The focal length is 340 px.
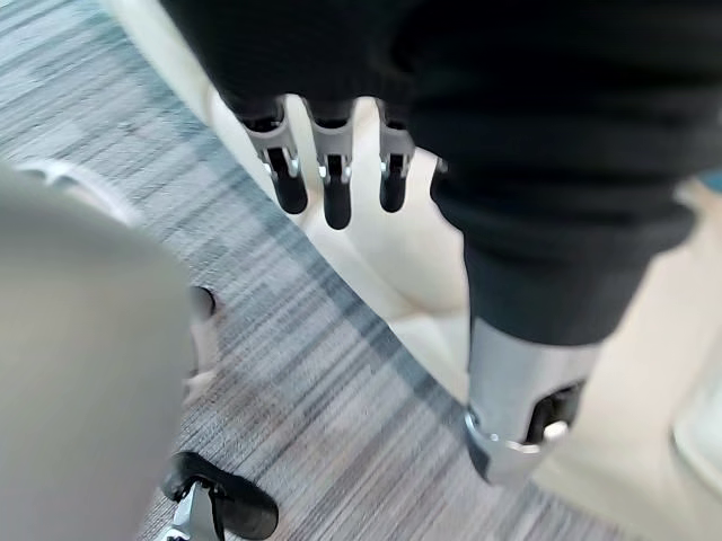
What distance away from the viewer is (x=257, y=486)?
0.54 meters

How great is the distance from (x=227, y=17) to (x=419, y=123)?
0.123 ft

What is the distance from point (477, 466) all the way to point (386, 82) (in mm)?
115

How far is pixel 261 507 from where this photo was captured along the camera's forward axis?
0.53 metres

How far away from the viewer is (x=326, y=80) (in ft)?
0.23

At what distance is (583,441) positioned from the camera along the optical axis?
0.35 m

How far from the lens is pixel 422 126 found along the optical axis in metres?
0.06

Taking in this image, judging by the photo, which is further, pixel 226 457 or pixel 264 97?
pixel 226 457

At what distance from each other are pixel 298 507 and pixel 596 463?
440mm

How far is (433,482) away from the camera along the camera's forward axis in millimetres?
619

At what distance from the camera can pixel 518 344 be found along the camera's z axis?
0.07 meters

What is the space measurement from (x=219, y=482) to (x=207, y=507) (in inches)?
1.61

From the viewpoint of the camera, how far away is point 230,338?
56.9cm

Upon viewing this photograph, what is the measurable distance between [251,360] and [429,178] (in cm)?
44.4

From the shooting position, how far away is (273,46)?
6.3cm

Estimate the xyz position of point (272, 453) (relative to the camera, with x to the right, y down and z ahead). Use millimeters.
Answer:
(-158, 284, 555)

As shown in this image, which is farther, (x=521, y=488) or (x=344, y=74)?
(x=521, y=488)

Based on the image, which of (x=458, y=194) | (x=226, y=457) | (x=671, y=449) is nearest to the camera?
(x=458, y=194)

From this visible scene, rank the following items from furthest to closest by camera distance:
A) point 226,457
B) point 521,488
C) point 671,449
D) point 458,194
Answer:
point 521,488, point 226,457, point 671,449, point 458,194

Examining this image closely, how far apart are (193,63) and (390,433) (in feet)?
2.12

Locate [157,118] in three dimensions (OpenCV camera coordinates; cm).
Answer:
(-38.9, -29.5, 62.6)

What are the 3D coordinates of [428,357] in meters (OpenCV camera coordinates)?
(0.090, 0.120, 0.522)

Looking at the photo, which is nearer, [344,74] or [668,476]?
[344,74]
